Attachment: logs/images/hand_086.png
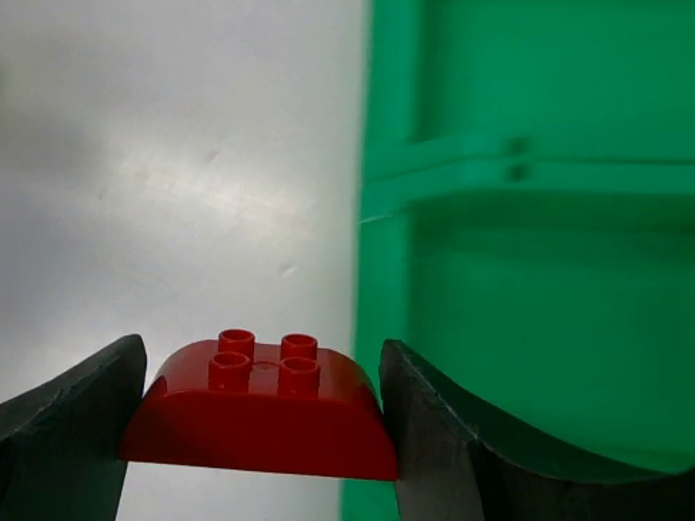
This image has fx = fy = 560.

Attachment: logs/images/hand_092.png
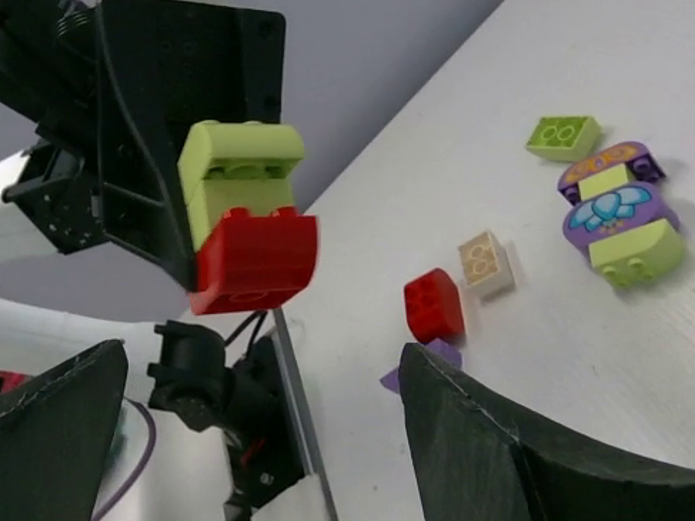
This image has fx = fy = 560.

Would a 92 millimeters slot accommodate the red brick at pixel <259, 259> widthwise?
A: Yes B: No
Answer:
A: Yes
